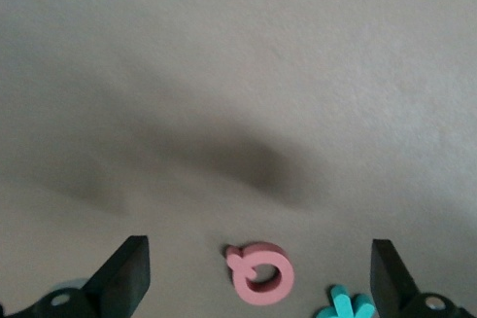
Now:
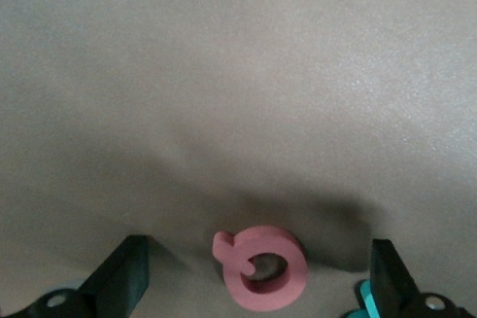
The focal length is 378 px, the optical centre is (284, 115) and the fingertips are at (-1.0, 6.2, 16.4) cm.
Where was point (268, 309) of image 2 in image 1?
[263, 304]
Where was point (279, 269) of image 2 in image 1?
[273, 275]
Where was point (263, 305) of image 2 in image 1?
[260, 301]
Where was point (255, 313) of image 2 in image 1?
[253, 306]
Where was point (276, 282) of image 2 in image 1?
[270, 284]
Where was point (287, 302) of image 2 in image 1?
[277, 299]
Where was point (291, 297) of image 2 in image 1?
[281, 295]
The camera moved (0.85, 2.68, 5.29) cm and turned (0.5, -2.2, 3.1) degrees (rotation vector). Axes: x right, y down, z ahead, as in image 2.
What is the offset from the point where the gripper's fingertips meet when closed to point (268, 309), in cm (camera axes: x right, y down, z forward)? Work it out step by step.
Match in image 1: (263, 304)
Lens distortion: small
With the camera's turn undone = (263, 304) rotated by (-0.5, 2.2, -3.1) degrees = (288, 308)
Parallax in x = 288 - 268 = 20 px
Pixels from centre = 288 - 284 = 4 px
Depth = (focal length * move right - pixels from centre * move ahead) / parallax = (378 * 0.85 - 4 * 5.29) / 20 = (321.3 - 21.16) / 20 = 300.14 / 20 = 15.0 cm
Right of the camera = (x - centre x) * depth / focal length = (268 - 284) * 15.0 / 378 = -0.6 cm
Down from the camera = (y - centre y) * depth / focal length = (309 - 115) * 15.0 / 378 = 7.7 cm
Offset = (right, down, depth) - fingertips = (-0.6, 7.7, 15.0) - (-1.0, 6.2, 16.4) = (0.4, 1.5, -1.4) cm
Between the fingers? maybe
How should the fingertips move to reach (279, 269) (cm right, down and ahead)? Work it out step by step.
Match in image 1: (273, 275)
Lens distortion: small
With the camera's turn undone = (273, 275) rotated by (-0.5, 2.2, -3.1) degrees = (296, 279)
Parallax in x = 296 - 279 = 17 px
Pixels from centre = 296 - 284 = 12 px
Depth = (focal length * move right - pixels from centre * move ahead) / parallax = (378 * 0.85 - 12 * 5.29) / 17 = (321.3 - 63.48) / 17 = 257.82 / 17 = 15.2 cm
Right of the camera = (x - centre x) * depth / focal length = (279 - 284) * 15.2 / 378 = -0.2 cm
Down from the camera = (y - centre y) * depth / focal length = (269 - 115) * 15.2 / 378 = 6.2 cm
Offset = (right, down, depth) - fingertips = (-0.2, 6.2, 15.2) - (-1.0, 6.2, 16.4) = (0.8, 0.0, -1.2) cm
Between the fingers? yes
